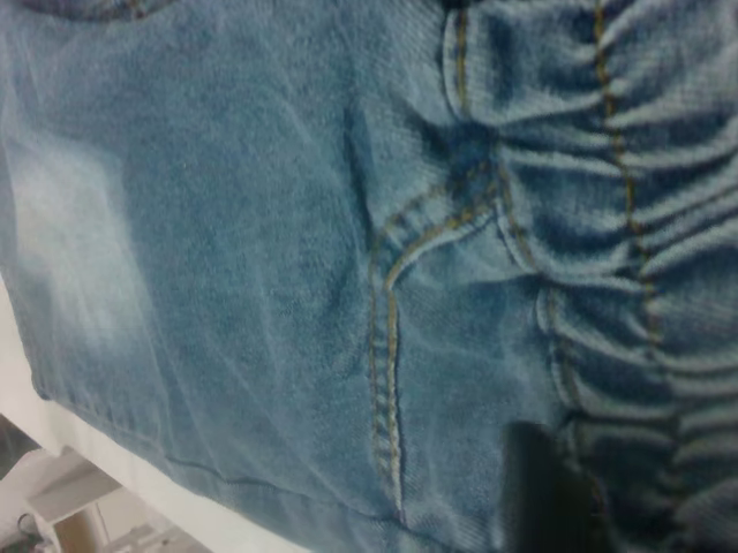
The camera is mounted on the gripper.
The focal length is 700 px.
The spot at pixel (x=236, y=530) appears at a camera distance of 30.1 centimeters.
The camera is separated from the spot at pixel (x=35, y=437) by 57.9 centimeters.
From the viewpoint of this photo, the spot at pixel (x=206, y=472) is 30.1 centimeters away.
